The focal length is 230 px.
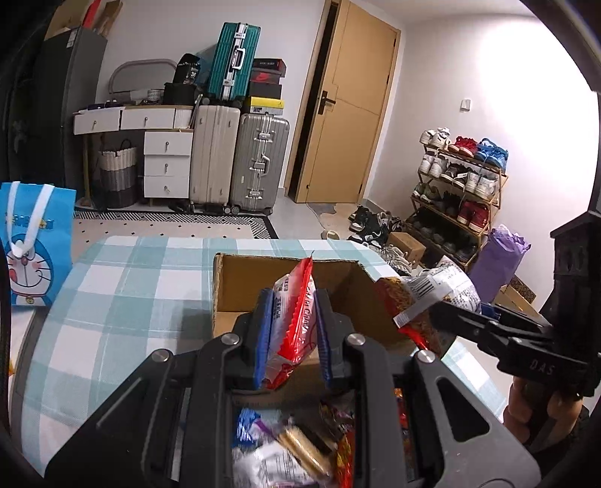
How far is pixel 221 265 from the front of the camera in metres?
0.307

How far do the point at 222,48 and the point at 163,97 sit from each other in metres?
0.623

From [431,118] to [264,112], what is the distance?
1.732 meters

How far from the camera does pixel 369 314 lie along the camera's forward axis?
351 mm

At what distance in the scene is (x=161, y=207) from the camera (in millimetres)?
1858

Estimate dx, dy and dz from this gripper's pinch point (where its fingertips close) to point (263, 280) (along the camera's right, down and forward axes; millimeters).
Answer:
(-44, 33, 213)

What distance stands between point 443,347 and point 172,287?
0.444m

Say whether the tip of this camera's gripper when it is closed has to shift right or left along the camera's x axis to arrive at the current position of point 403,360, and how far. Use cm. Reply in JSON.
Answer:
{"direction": "right", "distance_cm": 3.9}

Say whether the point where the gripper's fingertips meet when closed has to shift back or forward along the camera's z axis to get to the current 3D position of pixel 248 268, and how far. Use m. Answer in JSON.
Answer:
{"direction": "forward", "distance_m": 0.195}

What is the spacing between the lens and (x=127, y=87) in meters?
1.436

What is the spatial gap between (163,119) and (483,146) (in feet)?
8.252

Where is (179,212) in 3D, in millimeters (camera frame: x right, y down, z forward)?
(-996, -204, 1852)

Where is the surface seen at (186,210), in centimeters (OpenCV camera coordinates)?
(-94.4, -22.0, 189.3)

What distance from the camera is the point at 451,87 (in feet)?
5.191

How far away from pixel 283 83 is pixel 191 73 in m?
1.016

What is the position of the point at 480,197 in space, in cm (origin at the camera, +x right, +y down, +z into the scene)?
(136.3, -28.0, 126.7)

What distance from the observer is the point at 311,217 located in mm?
2321

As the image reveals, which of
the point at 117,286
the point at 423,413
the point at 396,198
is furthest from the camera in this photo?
the point at 396,198

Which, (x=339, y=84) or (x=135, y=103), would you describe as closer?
(x=135, y=103)

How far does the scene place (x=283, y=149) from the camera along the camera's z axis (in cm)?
188.2

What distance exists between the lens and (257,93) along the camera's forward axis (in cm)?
171.9

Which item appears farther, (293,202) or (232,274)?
(293,202)

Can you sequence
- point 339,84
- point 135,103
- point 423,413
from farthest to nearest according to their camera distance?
point 339,84
point 135,103
point 423,413

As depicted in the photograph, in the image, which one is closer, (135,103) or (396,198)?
(135,103)

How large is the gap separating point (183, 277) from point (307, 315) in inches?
16.01

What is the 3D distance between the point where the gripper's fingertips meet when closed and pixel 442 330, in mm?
144

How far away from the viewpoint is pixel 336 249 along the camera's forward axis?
0.684 metres
